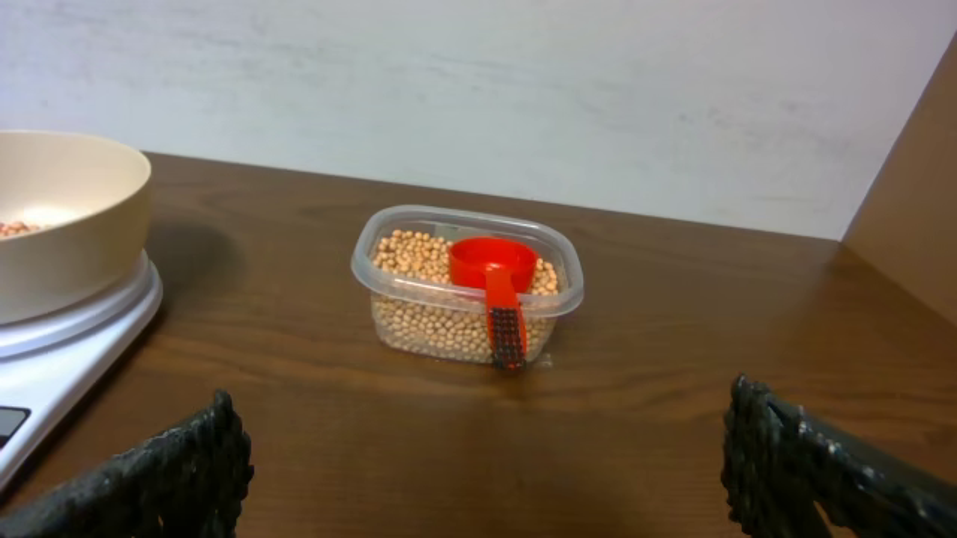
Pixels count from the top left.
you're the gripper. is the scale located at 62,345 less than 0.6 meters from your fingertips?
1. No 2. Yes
2
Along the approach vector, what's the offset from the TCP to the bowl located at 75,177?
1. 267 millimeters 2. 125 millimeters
1
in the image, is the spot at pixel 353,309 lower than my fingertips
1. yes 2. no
2
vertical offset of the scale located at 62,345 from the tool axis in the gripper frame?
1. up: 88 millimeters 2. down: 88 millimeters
2
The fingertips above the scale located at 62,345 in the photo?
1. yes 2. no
2
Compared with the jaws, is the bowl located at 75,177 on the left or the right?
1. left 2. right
1
